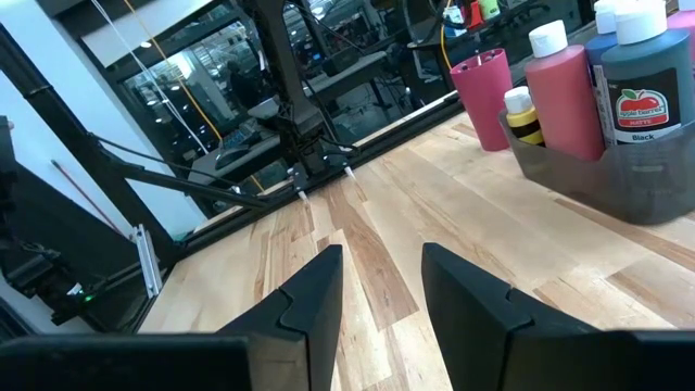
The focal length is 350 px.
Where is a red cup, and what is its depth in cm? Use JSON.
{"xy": [481, 76], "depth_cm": 47.2}
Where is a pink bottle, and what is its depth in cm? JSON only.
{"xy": [558, 76], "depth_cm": 30.6}
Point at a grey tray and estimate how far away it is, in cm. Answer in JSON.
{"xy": [635, 185], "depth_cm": 27.8}
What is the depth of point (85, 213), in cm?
317.7
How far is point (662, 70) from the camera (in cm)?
24.1
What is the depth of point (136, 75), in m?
3.493
